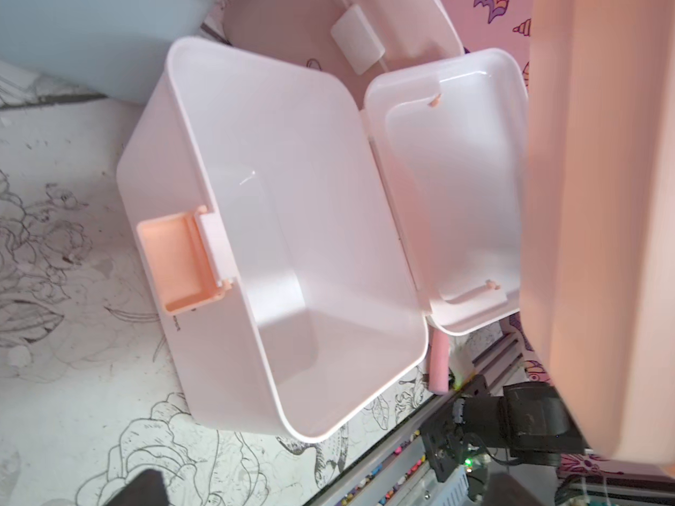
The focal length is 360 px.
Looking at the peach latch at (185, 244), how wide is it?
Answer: 4.1 centimeters.
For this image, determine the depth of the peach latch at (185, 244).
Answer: 18.2 centimeters.
